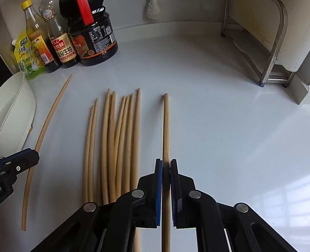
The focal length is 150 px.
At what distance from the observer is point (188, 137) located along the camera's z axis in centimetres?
19.3

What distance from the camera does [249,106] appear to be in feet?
0.680

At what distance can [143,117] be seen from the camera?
220 millimetres

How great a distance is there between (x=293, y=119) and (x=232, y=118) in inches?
5.07

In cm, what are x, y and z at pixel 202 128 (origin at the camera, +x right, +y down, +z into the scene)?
(6.4, 0.3, 19.8)

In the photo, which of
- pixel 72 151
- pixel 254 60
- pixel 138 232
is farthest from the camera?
pixel 254 60

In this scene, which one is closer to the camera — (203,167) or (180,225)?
(180,225)

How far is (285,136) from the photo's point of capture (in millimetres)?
170

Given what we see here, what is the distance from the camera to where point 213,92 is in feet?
0.755

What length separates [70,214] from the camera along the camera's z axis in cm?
15.3

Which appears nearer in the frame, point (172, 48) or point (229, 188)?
point (229, 188)

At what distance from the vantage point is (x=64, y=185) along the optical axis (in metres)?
0.176

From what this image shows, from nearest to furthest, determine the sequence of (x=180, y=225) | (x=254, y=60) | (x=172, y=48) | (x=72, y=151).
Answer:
1. (x=180, y=225)
2. (x=72, y=151)
3. (x=254, y=60)
4. (x=172, y=48)

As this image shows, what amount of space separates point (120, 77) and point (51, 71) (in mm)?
267

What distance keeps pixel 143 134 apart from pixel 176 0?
1.114ft

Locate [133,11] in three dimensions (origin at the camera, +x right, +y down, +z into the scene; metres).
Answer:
(-0.063, -0.295, 0.309)

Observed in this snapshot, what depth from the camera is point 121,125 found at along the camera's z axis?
8.34 inches

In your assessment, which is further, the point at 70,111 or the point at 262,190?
the point at 70,111

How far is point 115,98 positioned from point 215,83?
174mm

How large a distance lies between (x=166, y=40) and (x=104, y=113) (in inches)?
10.09

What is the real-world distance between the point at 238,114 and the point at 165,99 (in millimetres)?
113

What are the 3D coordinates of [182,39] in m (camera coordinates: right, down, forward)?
(0.067, -0.222, 0.339)

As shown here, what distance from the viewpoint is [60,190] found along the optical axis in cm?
17.2
